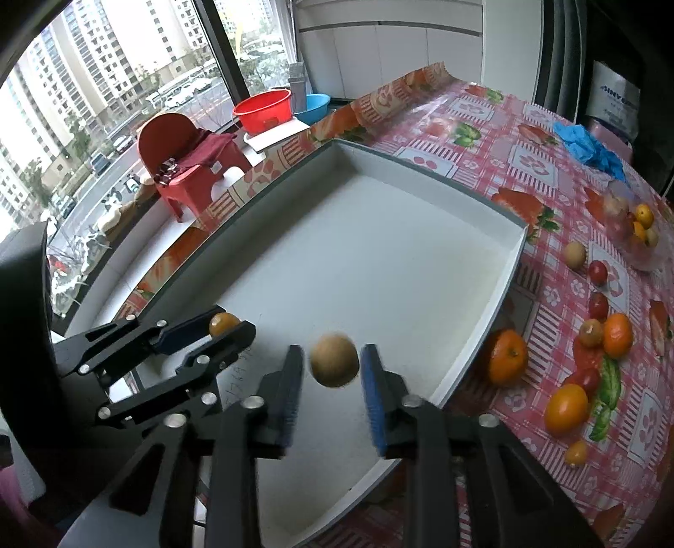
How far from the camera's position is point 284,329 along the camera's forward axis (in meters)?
0.19

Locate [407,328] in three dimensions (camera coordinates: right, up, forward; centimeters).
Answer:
(5.3, -2.8, 17.3)

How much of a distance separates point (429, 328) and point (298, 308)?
97mm

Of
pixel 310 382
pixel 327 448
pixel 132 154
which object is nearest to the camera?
pixel 327 448

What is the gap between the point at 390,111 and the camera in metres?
0.32

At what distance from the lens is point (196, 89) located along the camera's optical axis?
111.3 cm

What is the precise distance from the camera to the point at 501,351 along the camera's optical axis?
0.13m

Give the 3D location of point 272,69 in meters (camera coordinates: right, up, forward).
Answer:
(-0.400, 1.517, 1.285)

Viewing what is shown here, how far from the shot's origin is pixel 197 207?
3.048ft

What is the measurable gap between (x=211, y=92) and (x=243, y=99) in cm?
24.7

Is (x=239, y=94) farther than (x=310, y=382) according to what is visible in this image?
Yes

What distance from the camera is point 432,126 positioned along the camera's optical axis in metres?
0.30

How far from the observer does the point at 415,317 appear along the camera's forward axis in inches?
6.92

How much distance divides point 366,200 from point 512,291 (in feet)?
0.51

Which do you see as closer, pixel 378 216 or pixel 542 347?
pixel 542 347

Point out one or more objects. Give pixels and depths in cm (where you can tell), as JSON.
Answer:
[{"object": "large yellow-orange fruit", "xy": [565, 409]}, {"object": "shallow white box", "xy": [424, 174], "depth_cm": 20.4}, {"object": "round tan fruit", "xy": [335, 365], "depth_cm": 10.8}, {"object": "mandarin", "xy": [508, 356], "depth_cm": 12.4}]

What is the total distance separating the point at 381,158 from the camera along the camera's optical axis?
0.22 metres

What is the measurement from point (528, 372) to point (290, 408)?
16.8 cm
